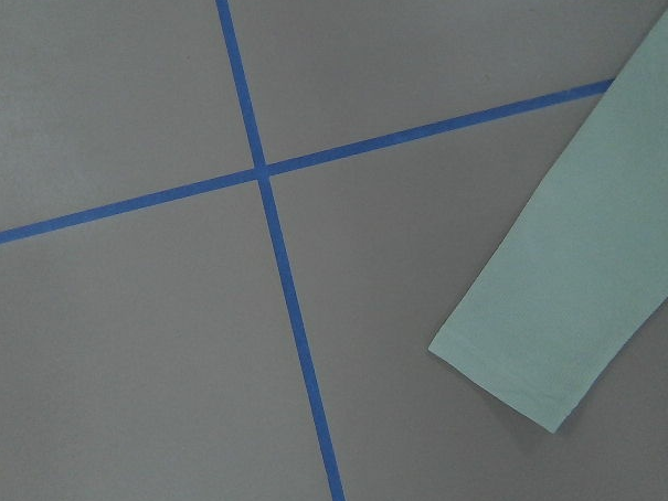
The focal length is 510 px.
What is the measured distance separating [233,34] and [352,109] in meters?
0.124

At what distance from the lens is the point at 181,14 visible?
0.449 m

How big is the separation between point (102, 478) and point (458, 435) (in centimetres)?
29.5

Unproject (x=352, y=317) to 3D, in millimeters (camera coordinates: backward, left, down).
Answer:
(-425, -16, 55)

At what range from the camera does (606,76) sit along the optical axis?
434mm

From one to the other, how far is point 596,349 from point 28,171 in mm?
500

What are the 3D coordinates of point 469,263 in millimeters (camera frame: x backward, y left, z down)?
(-425, -112, 11)

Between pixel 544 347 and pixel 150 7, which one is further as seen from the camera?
pixel 150 7

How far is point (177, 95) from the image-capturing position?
444 millimetres

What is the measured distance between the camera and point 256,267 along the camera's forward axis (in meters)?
0.431

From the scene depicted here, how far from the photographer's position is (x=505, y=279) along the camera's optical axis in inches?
16.61

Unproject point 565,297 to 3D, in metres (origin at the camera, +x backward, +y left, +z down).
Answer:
(-0.419, -0.189, 0.038)

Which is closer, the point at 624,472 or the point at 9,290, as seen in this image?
the point at 624,472

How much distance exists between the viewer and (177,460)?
0.421 m

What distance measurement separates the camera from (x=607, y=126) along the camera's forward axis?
1.407 ft

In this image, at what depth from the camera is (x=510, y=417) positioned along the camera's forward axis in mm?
415

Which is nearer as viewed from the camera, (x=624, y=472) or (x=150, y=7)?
(x=624, y=472)

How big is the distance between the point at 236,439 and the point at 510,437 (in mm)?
222

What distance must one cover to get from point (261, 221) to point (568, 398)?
28.8 cm

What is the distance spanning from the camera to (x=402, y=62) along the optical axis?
17.33 inches

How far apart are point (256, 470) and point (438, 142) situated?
0.310 m
